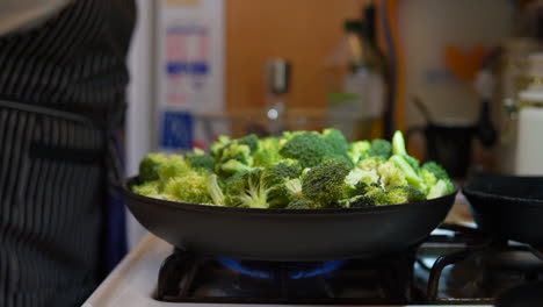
Tell me how long the dark pan rim at pixel <281, 212> is, end to end.
(A) 0.151 m (B) 0.265 m
(B)
Could you tell me how long the black burner grate at pixel <284, 284> is in the real world?
(A) 0.350 m (B) 0.224 m
(B)
Which has the larger depth value, the dark pan rim at pixel <281, 212> or the broccoli floret at pixel <305, 148>?
(A) the broccoli floret (B) the dark pan rim
(A)
Could you tell me how far apart the dark pan rim at pixel <281, 212> and the black burner grate at pixel <284, 284> really are?
(A) 0.425 m (B) 0.089 m (C) 0.040 m (D) 0.194 m
(B)
